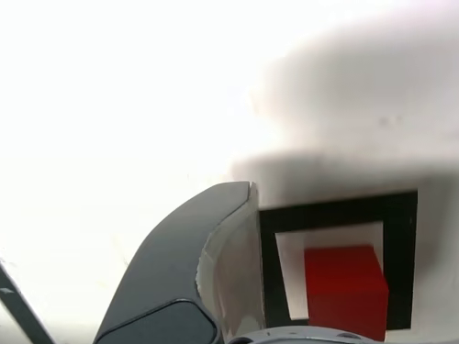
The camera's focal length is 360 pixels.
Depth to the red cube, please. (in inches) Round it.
7 inches
